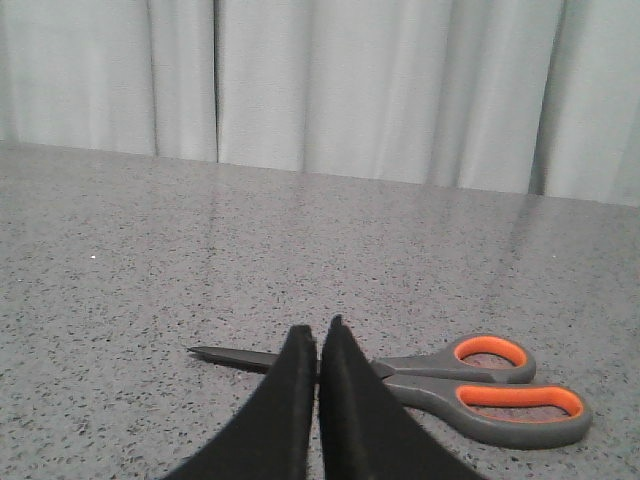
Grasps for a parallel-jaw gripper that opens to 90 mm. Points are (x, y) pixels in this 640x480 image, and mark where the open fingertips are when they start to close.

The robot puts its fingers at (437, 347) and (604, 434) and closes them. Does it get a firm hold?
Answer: Yes

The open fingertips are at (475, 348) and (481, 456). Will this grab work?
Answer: No

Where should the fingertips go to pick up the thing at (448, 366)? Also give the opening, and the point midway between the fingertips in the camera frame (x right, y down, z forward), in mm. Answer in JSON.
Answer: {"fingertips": [[444, 341], [559, 459]], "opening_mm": 88, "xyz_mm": [90, 89, 258]}

